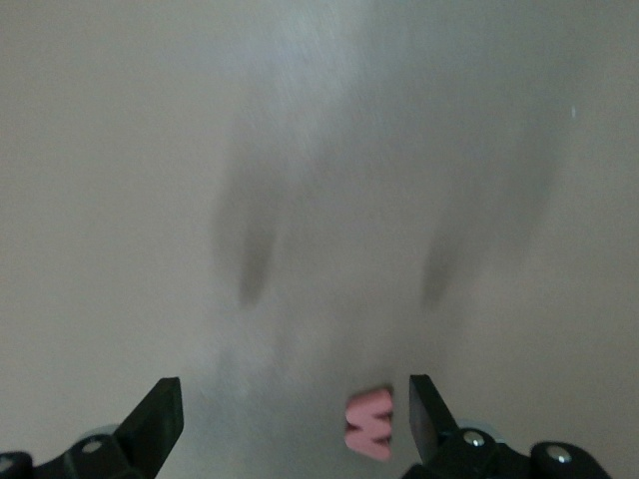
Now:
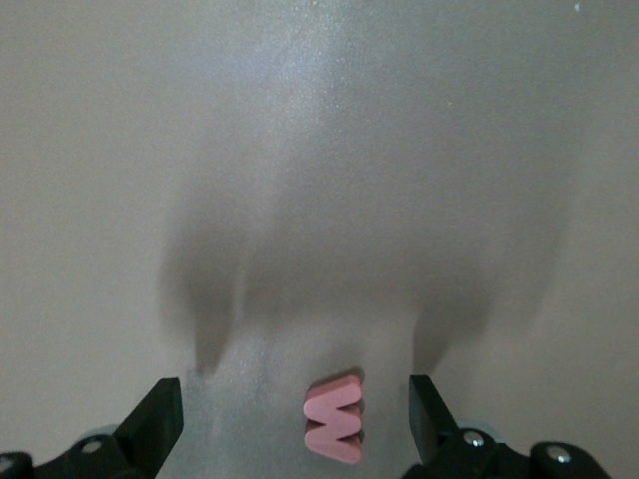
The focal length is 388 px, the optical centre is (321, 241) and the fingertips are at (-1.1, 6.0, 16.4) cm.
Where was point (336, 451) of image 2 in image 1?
[370, 450]
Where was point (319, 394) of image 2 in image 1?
[358, 404]
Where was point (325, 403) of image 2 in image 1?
[363, 412]
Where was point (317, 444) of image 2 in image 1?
[355, 444]
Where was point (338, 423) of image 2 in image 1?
[373, 428]
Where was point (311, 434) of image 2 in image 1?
[350, 435]
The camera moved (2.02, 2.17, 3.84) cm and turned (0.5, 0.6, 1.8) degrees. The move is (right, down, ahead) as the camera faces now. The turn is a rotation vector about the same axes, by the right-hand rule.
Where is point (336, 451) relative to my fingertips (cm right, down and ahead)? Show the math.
In image 1: (370, 450)
Lens distortion: small
Corrected for the turn = (370, 450) rotated by (-0.5, -0.6, -1.8) degrees = (373, 453)
Shift in x = 373 - 336 = 37 px
Pixels from centre = 373 - 321 = 52 px
Depth = (focal length * move right - pixels from centre * move ahead) / shift = (388 * 2.02 - 52 * 3.84) / 37 = (783.76 - 199.68) / 37 = 584.08 / 37 = 15.8 cm
Right of the camera = (x - centre x) * depth / focal length = (336 - 321) * 15.8 / 388 = 0.6 cm
Down from the camera = (y - centre y) * depth / focal length = (451 - 241) * 15.8 / 388 = 8.6 cm
Offset = (right, down, depth) - fingertips = (0.6, 8.6, 15.8) - (-1.1, 6.0, 16.4) = (1.7, 2.6, -0.6) cm
Would closing now pinch that exact spot? no
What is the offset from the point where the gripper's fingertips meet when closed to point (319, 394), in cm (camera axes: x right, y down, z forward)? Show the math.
In image 1: (358, 404)
Lens distortion: small
Corrected for the turn = (358, 404) rotated by (-0.5, -0.6, -1.8) degrees = (359, 407)
Shift in x = 359 - 319 = 40 px
Pixels from centre = 359 - 321 = 38 px
Depth = (focal length * move right - pixels from centre * move ahead) / shift = (388 * 2.02 - 38 * 3.84) / 40 = (783.76 - 145.92) / 40 = 637.84 / 40 = 15.9 cm
Right of the camera = (x - centre x) * depth / focal length = (319 - 321) * 15.9 / 388 = -0.1 cm
Down from the camera = (y - centre y) * depth / focal length = (394 - 241) * 15.9 / 388 = 6.3 cm
Offset = (right, down, depth) - fingertips = (-0.1, 6.3, 15.9) - (-1.1, 6.0, 16.4) = (1.0, 0.3, -0.5) cm
Would closing now pinch that exact spot? yes
